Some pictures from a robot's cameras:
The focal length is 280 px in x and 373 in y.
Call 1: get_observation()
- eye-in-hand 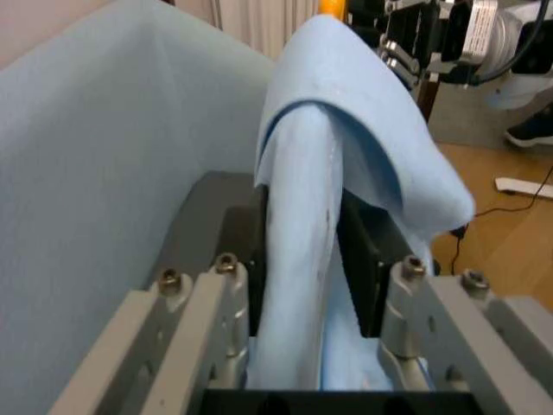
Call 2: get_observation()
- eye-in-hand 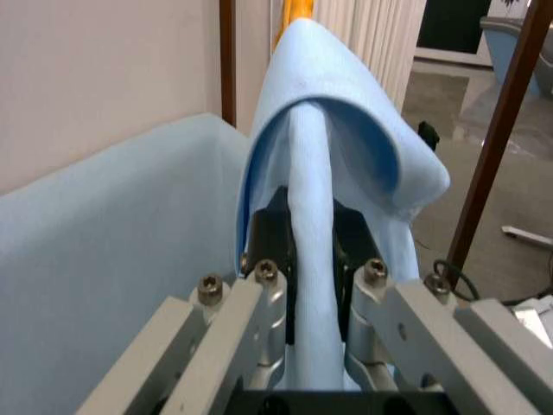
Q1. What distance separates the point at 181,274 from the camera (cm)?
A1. approx. 71.0 cm

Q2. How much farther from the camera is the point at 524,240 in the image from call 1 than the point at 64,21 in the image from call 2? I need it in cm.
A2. 59.9 cm

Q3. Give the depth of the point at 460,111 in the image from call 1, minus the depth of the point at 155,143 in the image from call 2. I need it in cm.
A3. 90.3 cm

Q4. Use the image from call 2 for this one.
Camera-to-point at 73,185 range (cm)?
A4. approx. 47.4 cm

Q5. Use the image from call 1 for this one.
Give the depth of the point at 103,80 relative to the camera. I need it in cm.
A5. approx. 51.0 cm

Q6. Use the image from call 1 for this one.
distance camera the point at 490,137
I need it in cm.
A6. approx. 140.3 cm

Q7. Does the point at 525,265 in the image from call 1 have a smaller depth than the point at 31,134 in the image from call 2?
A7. no

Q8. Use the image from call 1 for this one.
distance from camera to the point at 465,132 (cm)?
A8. approx. 143.3 cm

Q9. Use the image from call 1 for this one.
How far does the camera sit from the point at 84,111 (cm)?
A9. approx. 47.6 cm

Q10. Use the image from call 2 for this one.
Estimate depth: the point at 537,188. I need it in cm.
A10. approx. 214.6 cm

